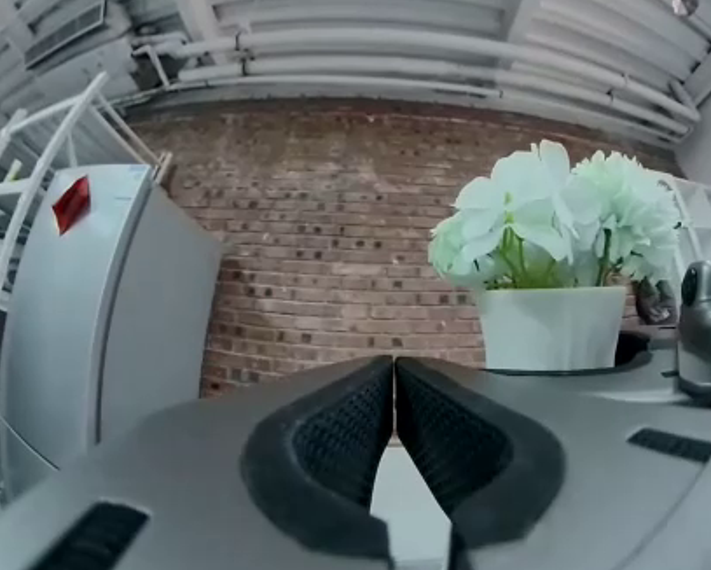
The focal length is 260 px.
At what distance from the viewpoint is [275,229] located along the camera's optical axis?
117.2 cm

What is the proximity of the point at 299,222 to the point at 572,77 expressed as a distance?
1891mm

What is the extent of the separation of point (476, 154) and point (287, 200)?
104.2 cm

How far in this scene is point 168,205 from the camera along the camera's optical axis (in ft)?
2.32

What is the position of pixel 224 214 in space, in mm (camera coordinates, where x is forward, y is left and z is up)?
(1202, 645, 322)

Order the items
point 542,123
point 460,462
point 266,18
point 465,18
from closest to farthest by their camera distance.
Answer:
1. point 460,462
2. point 465,18
3. point 266,18
4. point 542,123

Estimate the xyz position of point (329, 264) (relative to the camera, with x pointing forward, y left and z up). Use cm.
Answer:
(112.6, 11.2, 8.4)

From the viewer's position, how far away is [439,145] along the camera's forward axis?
124.8 cm

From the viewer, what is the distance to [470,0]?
0.87 meters

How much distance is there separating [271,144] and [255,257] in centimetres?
65.3

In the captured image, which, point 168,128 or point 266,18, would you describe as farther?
point 168,128

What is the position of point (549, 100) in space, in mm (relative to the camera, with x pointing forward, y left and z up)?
(1154, -1253, 1155)

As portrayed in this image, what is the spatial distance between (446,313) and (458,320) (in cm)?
5.9

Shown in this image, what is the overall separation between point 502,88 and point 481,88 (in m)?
0.16

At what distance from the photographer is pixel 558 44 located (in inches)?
37.92

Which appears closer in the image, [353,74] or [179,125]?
[353,74]

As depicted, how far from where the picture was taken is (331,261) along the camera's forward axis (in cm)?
113.1

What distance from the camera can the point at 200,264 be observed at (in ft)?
3.05

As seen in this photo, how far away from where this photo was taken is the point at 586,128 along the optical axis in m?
1.27

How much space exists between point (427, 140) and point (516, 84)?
0.67 meters

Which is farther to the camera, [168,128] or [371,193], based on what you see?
[168,128]

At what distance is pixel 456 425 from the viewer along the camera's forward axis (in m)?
0.08

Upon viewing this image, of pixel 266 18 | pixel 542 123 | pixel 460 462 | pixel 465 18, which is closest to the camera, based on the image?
pixel 460 462
